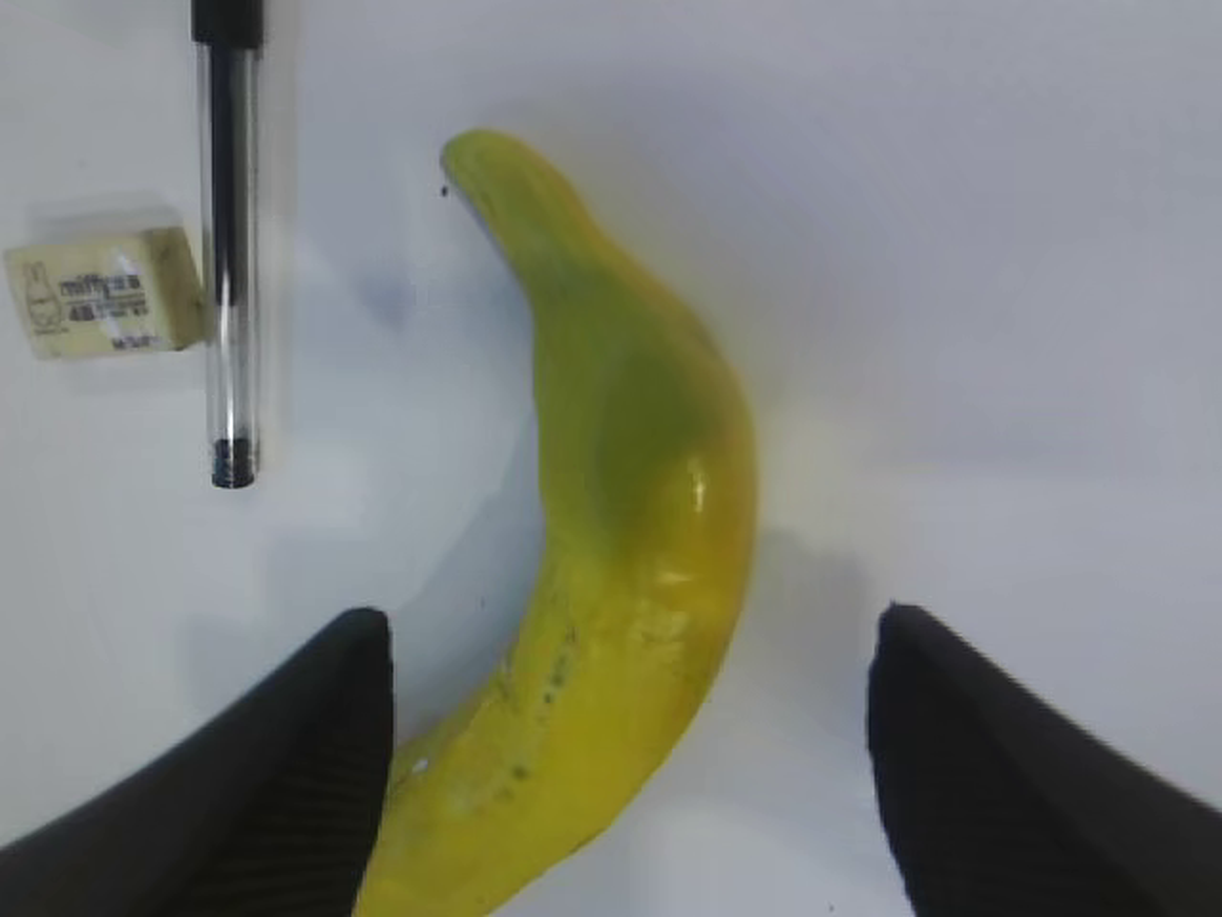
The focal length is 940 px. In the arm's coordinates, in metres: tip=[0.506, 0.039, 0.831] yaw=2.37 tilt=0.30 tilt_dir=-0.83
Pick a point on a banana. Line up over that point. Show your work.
Banana: pixel (638, 478)
Spot straight below the gripper: (671, 599)
Error right in the image ≈ -0.006 m
Error up in the image ≈ 0.018 m
Image right, in the arm's axes = (cos(yaw), sin(yaw)) = (cos(2.37), sin(2.37)) = (-0.717, 0.697)
Image up, in the arm's axes = (-sin(yaw), cos(yaw)) = (-0.697, -0.717)
Move = error right × image right + error up × image up = -0.006 × (-0.717, 0.697) + 0.018 × (-0.697, -0.717) = (-0.008, -0.017) m
Target = tip + move = (0.506, 0.039) + (-0.008, -0.017) = (0.498, 0.022) m
Distance to move = √((-0.008)² + (-0.017)²) = 0.019 m
Lined up already (within 0.02 m)? 0.019 < 0.02, so yes
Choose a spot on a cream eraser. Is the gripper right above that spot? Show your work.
Cream eraser: pixel (107, 293)
Spot straight below the gripper: (671, 599)
Error right in the image ≈ -0.111 m
Error up in the image ≈ 0.035 m
Image right, in the arm's axes = (cos(yaw), sin(yaw)) = (cos(2.37), sin(2.37)) = (-0.717, 0.697)
Image up, in the arm's axes = (-sin(yaw), cos(yaw)) = (-0.697, -0.717)
Move = error right × image right + error up × image up = -0.111 × (-0.717, 0.697) + 0.035 × (-0.697, -0.717) = (0.055, -0.102) m
Target = tip + move = (0.506, 0.039) + (0.055, -0.102) = (0.561, -0.063) m
Distance to move = √(0.055² + (-0.102)²) = 0.116 m
Lined up (within 0.02 m)? 0.116 ≥ 0.02, so no
